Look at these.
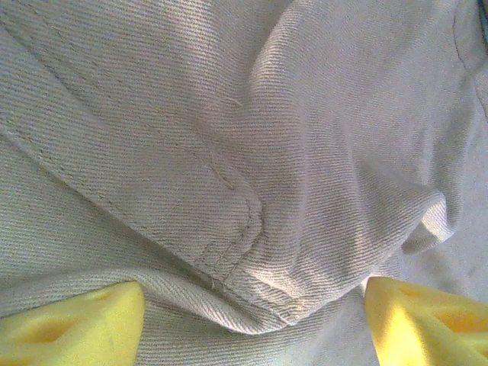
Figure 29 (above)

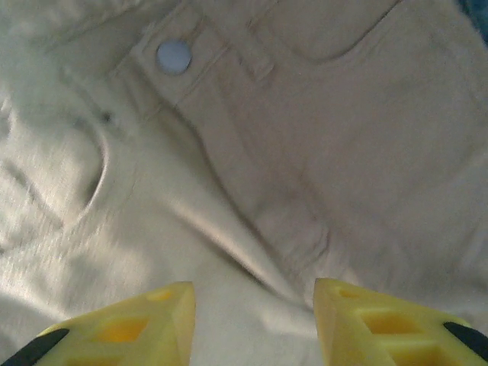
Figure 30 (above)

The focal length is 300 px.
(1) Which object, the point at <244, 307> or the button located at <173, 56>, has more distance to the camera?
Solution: Looks like the point at <244, 307>.
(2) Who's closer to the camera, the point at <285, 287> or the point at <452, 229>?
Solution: The point at <285, 287> is nearer.
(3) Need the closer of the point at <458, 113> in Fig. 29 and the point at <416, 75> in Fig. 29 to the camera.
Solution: The point at <416, 75> in Fig. 29, I think.
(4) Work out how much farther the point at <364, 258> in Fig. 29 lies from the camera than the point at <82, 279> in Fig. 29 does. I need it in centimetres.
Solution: The point at <364, 258> in Fig. 29 is 3.9 centimeters farther back.
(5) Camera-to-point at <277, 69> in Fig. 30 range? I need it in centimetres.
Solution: It's about 18.9 centimeters away.
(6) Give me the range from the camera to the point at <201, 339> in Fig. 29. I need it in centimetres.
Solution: 11.1 centimeters from the camera.
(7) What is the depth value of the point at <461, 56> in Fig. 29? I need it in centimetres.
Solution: Approximately 22.4 centimeters.
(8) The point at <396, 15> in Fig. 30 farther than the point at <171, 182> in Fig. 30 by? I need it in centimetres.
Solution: Something like 3.7 centimeters.
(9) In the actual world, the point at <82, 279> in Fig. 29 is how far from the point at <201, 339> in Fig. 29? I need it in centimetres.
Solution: Looks like 4.9 centimeters.
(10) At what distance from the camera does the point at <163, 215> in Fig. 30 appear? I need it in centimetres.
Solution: That's 17.5 centimeters.
